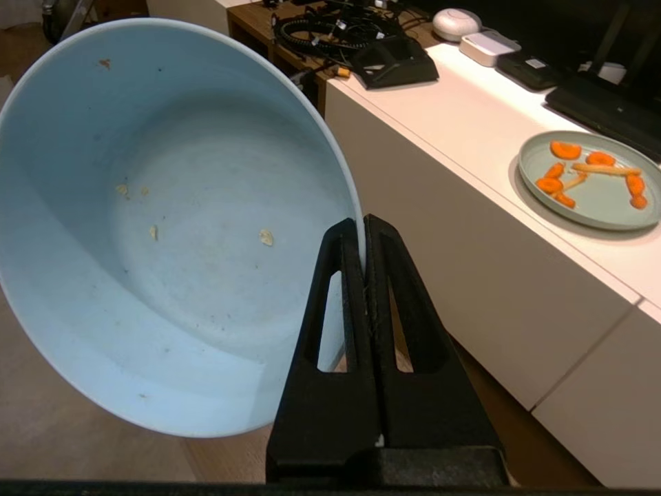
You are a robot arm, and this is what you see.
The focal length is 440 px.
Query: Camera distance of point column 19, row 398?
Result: I'd estimate 0.780 metres.
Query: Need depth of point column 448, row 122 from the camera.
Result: Somewhere near 0.701 metres.
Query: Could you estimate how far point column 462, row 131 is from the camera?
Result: Depth: 0.688 metres.
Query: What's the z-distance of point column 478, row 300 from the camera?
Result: Somewhere near 0.694 metres.
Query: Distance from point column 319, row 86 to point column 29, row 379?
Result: Estimated: 0.757 metres.
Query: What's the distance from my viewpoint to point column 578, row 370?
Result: I'd say 0.590 metres.
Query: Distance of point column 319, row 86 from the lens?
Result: Close to 0.794 metres.
